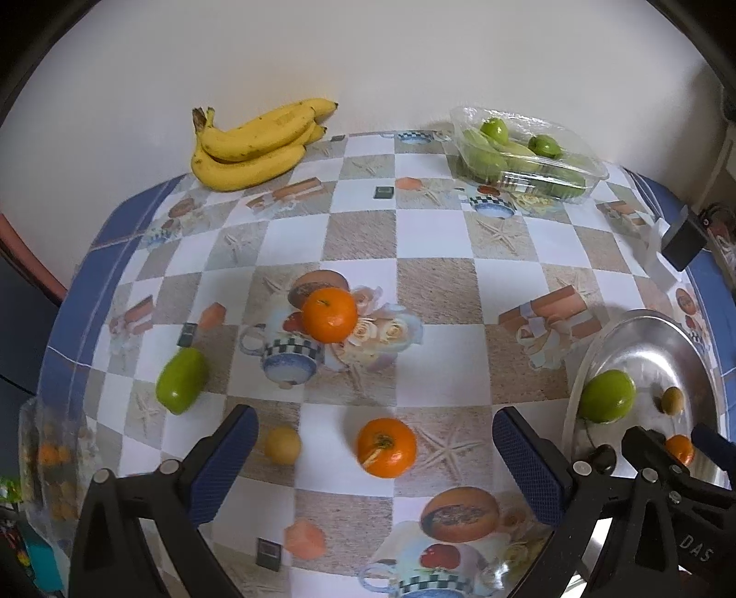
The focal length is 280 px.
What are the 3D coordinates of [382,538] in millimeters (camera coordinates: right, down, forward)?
(6, 136, 142)

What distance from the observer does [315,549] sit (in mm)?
140

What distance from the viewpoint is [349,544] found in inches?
5.56

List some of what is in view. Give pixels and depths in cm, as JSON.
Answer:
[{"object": "small yellow fruit", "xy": [282, 444], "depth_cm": 15.8}, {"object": "bananas", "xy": [258, 143], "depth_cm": 27.3}, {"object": "loose orange", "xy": [387, 447], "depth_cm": 14.1}]

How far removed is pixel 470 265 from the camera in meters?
0.22

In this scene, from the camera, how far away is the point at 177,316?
0.23 meters

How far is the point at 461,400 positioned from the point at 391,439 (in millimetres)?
61

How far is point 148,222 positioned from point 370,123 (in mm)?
381

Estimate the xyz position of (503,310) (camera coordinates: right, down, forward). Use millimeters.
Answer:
(101, -10, 203)

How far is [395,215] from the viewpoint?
0.839 ft

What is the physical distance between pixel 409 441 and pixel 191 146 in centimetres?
53.8

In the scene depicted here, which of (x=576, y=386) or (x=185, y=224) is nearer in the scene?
(x=576, y=386)

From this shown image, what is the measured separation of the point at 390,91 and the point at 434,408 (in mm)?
394

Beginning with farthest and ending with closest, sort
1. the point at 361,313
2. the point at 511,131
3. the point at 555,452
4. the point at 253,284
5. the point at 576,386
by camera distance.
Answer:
the point at 511,131 > the point at 253,284 > the point at 361,313 > the point at 576,386 > the point at 555,452

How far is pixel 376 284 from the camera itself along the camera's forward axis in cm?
22.5

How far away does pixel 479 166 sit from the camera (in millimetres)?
252

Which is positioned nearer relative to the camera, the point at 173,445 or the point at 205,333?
the point at 173,445

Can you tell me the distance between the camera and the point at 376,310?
0.705ft
